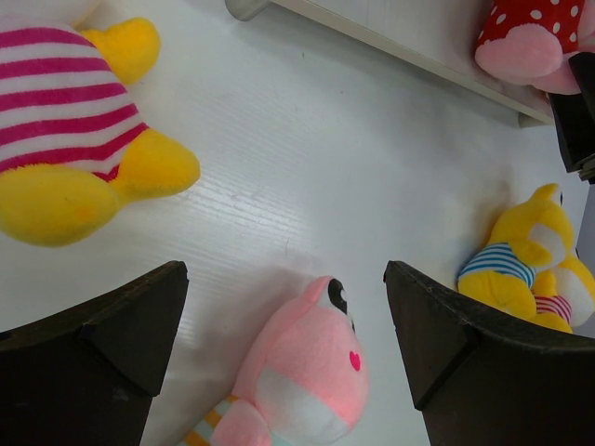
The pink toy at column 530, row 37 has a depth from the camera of 0.273 meters.
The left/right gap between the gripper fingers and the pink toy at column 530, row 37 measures 0.182 meters to the right.
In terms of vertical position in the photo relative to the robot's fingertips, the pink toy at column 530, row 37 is further up.
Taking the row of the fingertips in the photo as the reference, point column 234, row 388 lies below it.
